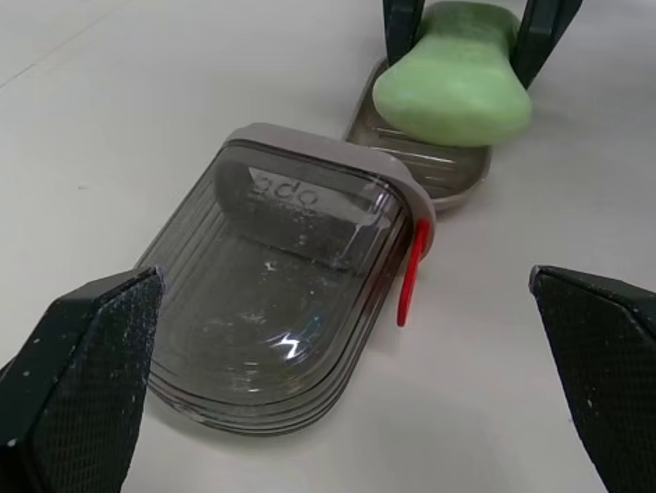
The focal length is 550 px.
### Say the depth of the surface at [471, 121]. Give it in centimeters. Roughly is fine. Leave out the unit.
19

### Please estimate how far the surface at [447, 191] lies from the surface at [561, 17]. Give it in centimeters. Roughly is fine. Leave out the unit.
8

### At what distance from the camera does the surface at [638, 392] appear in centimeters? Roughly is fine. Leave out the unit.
7

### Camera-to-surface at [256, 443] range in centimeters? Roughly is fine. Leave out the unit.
14

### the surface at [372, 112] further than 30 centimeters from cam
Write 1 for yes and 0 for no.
0

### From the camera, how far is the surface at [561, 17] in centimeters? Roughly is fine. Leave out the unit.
21

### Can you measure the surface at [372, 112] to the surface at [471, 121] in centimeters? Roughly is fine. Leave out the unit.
5

